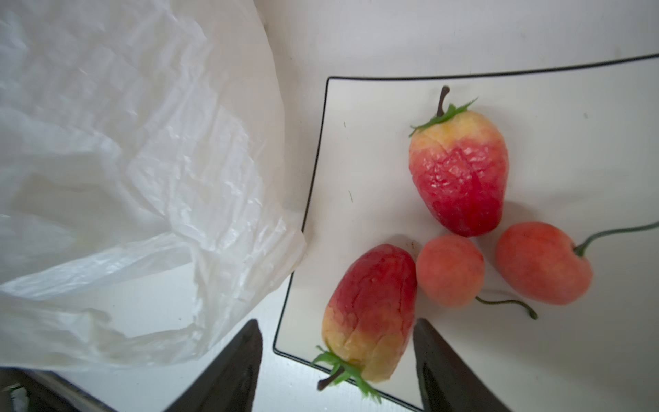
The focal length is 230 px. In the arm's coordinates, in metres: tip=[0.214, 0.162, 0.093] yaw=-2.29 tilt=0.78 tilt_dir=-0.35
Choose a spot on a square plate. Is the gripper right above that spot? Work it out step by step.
Square plate: pixel (356, 160)
Spot straight below the gripper: (352, 315)
Error right in the image ≈ -0.006 m
Error up in the image ≈ 0.102 m
Image right, in the arm's axes = (cos(yaw), sin(yaw)) = (cos(-2.29), sin(-2.29)) = (-0.659, -0.752)
Image up, in the arm's axes = (-sin(yaw), cos(yaw)) = (0.752, -0.659)
Move = error right * image right + error up * image up = -0.006 * (-0.659, -0.752) + 0.102 * (0.752, -0.659) = (0.081, -0.063) m
New position = tip + move = (0.214, 0.162) + (0.081, -0.063) = (0.295, 0.099) m
Length of the move = sqrt(0.081^2 + (-0.063)^2) = 0.103 m
Lined up (within 0.02 m)? 0.103 >= 0.02, so no
